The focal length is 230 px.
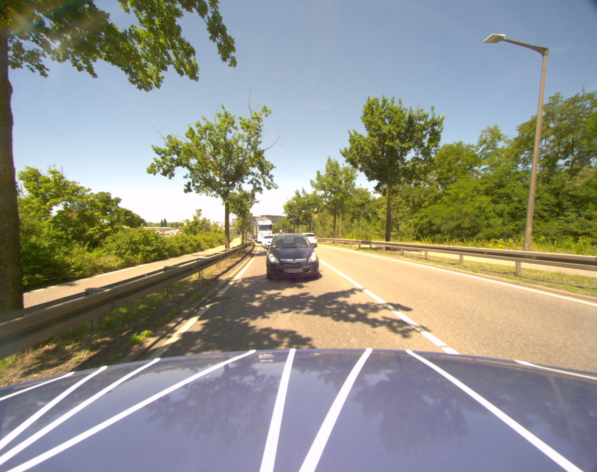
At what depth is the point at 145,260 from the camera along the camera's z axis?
33.6ft

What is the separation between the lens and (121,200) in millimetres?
17910

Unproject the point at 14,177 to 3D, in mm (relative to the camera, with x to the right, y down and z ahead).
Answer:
(-10475, -2159, 8100)

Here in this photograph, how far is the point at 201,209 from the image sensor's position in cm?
3070

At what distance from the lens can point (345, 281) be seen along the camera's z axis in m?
7.42

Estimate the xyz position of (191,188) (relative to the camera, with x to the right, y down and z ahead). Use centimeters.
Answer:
(-616, -270, 1281)

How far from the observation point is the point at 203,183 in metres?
12.7

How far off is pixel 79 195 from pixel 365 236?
29.8 m

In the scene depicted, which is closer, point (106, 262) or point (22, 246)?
point (22, 246)

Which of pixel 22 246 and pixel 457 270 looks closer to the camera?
pixel 22 246

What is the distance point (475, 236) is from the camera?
2200 centimetres

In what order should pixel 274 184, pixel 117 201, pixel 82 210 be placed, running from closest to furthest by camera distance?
1. pixel 82 210
2. pixel 274 184
3. pixel 117 201

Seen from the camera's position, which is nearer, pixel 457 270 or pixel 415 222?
pixel 457 270

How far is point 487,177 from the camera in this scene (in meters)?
20.7

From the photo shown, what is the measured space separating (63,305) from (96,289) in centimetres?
148

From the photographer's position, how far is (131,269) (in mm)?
9135

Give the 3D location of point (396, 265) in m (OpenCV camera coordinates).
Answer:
(4.39, 1.32, 10.27)

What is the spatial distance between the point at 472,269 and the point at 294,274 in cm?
667

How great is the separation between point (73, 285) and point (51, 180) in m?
4.84

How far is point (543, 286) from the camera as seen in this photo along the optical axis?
235 inches

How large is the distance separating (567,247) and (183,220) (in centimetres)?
3498

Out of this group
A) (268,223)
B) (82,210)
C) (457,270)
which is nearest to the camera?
(457,270)

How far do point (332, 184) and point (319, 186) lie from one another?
344cm
